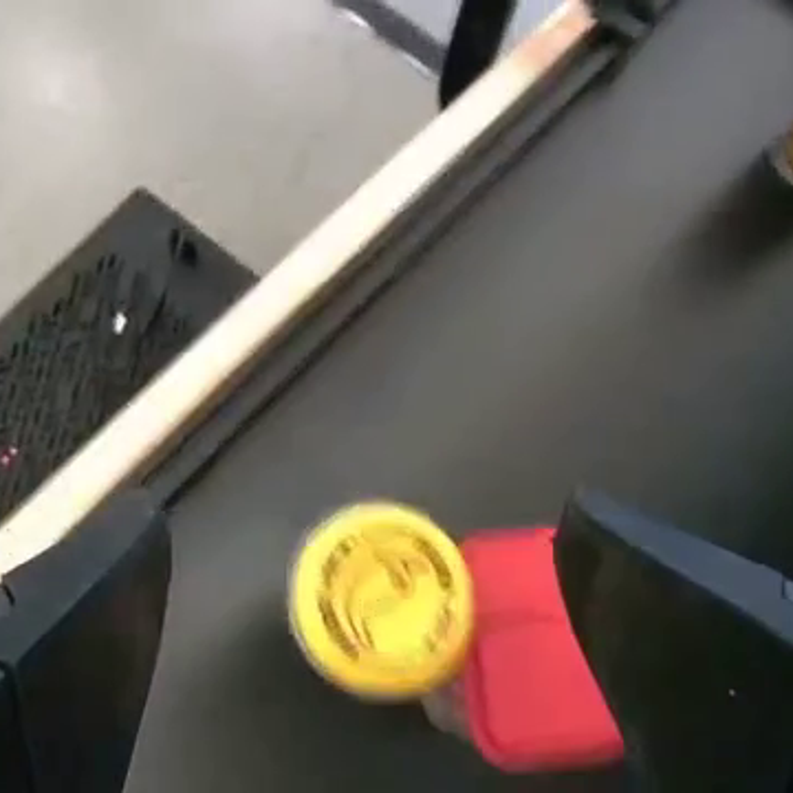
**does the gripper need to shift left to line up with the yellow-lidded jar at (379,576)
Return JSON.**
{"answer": false}

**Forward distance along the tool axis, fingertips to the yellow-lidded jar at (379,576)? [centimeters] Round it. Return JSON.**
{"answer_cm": 7}

